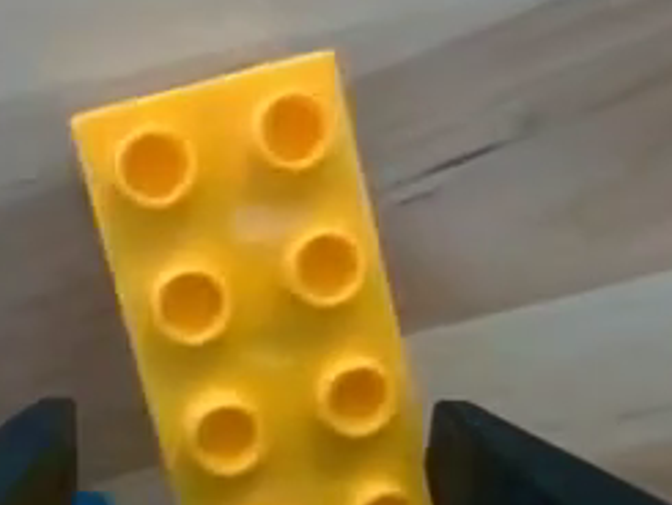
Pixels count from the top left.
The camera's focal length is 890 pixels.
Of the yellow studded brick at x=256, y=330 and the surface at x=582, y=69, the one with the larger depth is the surface at x=582, y=69.
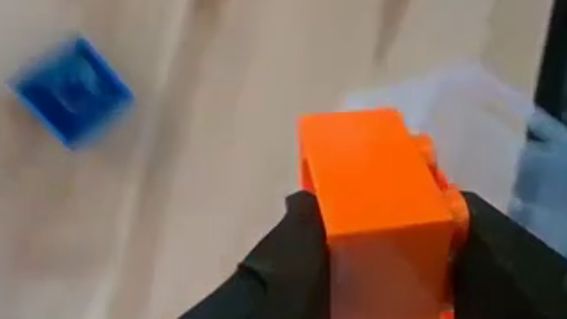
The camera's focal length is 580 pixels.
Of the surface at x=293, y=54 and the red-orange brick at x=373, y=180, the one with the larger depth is the surface at x=293, y=54.
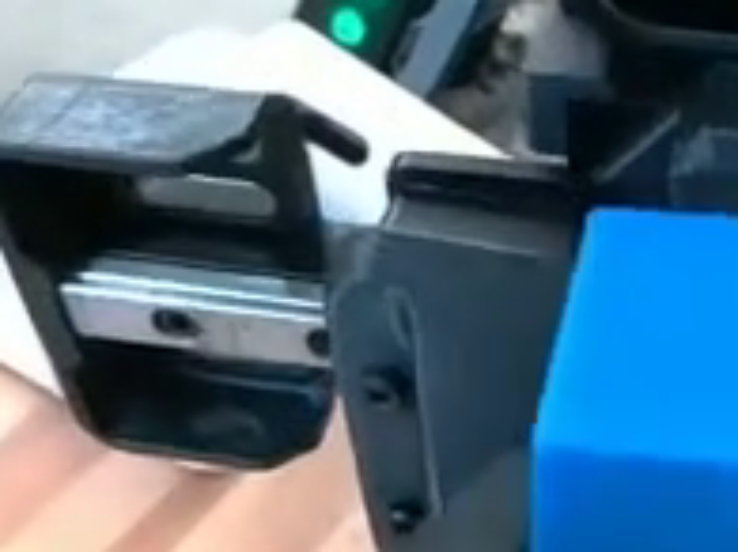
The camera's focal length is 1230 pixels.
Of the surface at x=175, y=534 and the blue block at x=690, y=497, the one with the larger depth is the surface at x=175, y=534.
